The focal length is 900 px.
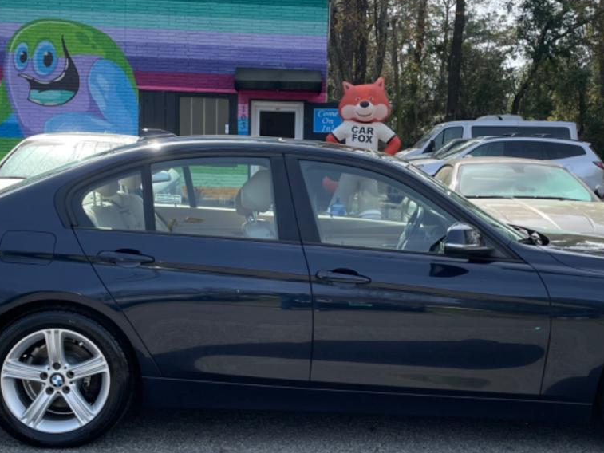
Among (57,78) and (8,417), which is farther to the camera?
(57,78)

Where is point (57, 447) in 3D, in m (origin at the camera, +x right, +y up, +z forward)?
(-1.16, -1.05, 4.33)

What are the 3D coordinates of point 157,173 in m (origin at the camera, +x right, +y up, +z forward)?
(-0.71, 0.26, 4.48)

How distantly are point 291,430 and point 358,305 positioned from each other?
88 cm

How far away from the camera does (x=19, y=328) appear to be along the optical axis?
429 cm

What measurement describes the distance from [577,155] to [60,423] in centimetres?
1346

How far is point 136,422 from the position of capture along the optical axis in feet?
15.6

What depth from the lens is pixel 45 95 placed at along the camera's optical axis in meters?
18.8

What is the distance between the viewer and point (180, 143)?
4.57 metres

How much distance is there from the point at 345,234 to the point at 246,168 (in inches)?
23.2

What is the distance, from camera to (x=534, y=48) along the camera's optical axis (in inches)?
1156

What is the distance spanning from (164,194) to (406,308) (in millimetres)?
1301

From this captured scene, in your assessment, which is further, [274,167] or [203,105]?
[203,105]

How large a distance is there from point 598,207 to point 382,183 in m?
4.74

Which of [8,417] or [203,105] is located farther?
[203,105]

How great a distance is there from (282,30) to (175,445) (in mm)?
14877

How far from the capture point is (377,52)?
1258 inches

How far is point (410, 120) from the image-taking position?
32.8m

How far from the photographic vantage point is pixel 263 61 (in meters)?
18.5

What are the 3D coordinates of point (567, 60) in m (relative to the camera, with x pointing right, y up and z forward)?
(8.62, 5.39, 29.17)

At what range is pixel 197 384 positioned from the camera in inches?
171
